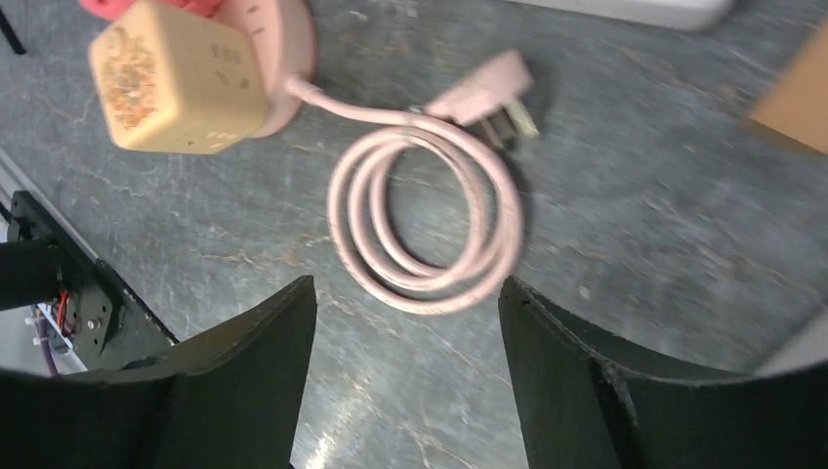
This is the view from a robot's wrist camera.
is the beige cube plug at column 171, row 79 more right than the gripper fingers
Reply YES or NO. NO
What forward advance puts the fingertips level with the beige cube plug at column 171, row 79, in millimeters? 89
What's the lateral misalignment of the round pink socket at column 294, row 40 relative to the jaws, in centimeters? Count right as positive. -6.4
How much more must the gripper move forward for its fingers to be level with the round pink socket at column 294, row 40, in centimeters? 15.0
